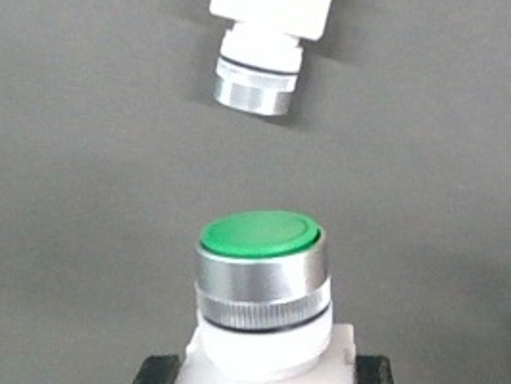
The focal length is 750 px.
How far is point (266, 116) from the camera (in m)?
0.275
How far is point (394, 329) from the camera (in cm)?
29.1
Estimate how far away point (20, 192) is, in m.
0.287
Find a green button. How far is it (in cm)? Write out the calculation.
Position in the image: (273, 233)
Endpoints: (202, 235), (319, 235)
Apparent size = 319 - 202 = 117 px
Physical size ≈ 2.4 cm
Depth = focal length * physical size / apparent size = 750 * 2.4 / 117 = 15.4 cm
